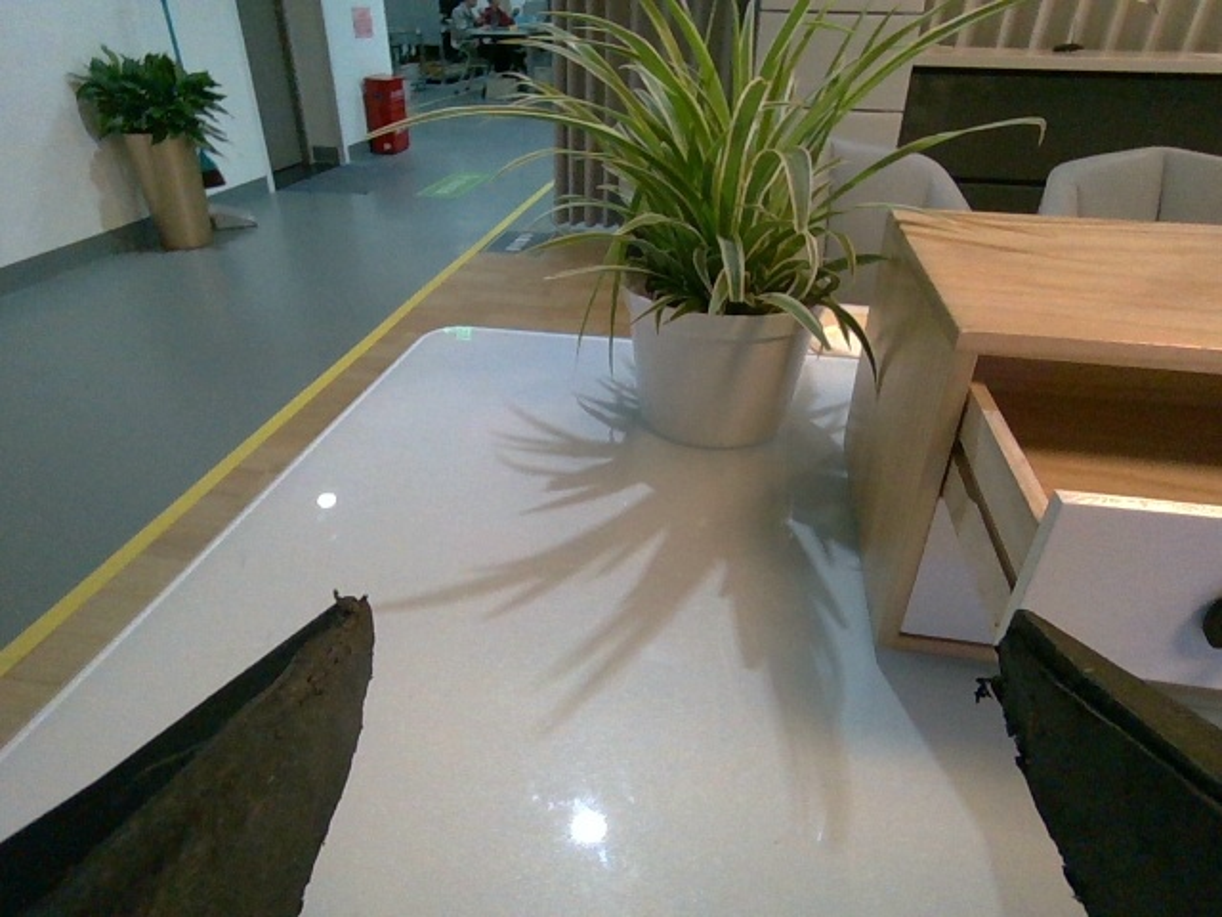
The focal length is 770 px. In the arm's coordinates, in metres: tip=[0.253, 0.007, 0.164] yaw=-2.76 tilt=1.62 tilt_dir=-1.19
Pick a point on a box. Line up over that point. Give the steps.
Box: pixel (1072, 287)
Going straight down, the gripper lands: below the image
Error right in the image ≈ 0.242 m
Error up in the image ≈ 0.329 m
Image right, in the arm's axes = (cos(yaw), sin(yaw)) = (cos(-2.76), sin(-2.76)) = (-0.928, -0.372)
Image up, in the arm's axes = (-sin(yaw), cos(yaw)) = (0.372, -0.928)
Move = error right · image right + error up · image up = 0.242 · (-0.928, -0.372) + 0.329 · (0.372, -0.928) = (-0.102, -0.395) m
Goal = tip + move = (0.253, 0.007) + (-0.102, -0.395) = (0.151, -0.388) m
Length of the move = √((-0.102)² + (-0.395)²) = 0.408 m
Lined up before moving (within 0.02 m)? 0.408 ≥ 0.02, so no
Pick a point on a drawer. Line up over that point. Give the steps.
Drawer: pixel (1125, 593)
Going straight down, the gripper lands: below the image
Error right in the image ≈ 0.178 m
Error up in the image ≈ 0.141 m
Image right, in the arm's axes = (cos(yaw), sin(yaw)) = (cos(-2.76), sin(-2.76)) = (-0.928, -0.372)
Image up, in the arm's axes = (-sin(yaw), cos(yaw)) = (0.372, -0.928)
Move = error right · image right + error up · image up = 0.178 · (-0.928, -0.372) + 0.141 · (0.372, -0.928) = (-0.113, -0.197) m
Goal = tip + move = (0.253, 0.007) + (-0.113, -0.197) = (0.140, -0.190) m
Length of the move = √((-0.113)² + (-0.197)²) = 0.227 m
Lined up before moving (within 0.02 m)? 0.227 ≥ 0.02, so no
